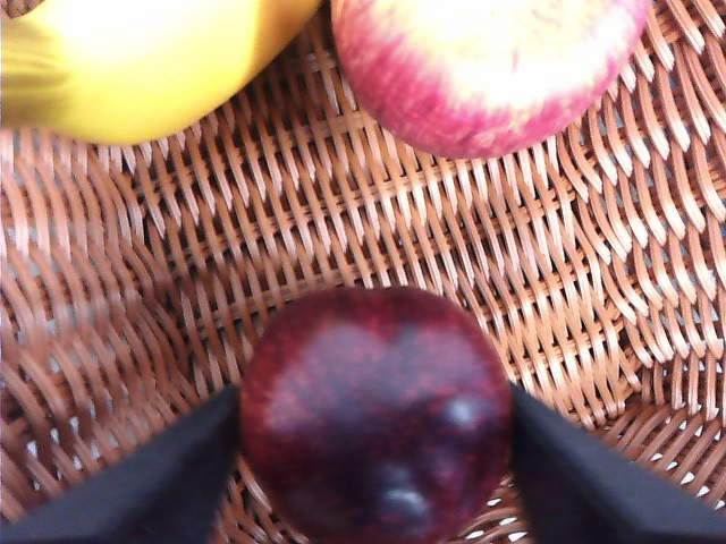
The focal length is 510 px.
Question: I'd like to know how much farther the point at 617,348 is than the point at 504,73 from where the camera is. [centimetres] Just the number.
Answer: 6.3

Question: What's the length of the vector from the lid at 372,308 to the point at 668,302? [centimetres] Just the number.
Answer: No lid in view.

